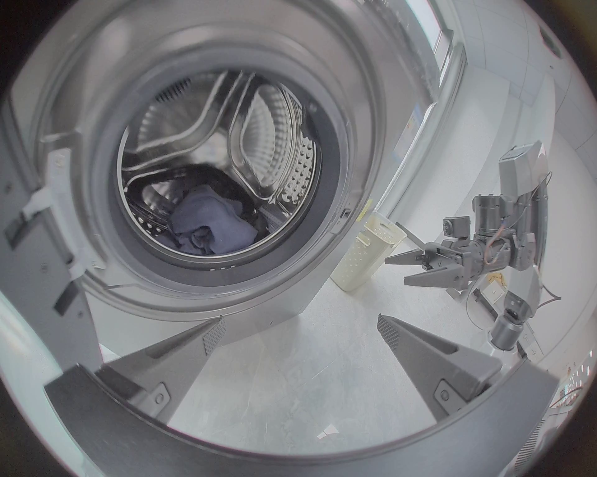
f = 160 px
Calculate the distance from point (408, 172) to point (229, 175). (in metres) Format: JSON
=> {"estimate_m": 2.05}
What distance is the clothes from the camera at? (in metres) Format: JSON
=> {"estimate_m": 0.27}
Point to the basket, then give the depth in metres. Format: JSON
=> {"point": [366, 251], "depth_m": 0.65}
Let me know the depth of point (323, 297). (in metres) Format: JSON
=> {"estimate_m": 0.72}
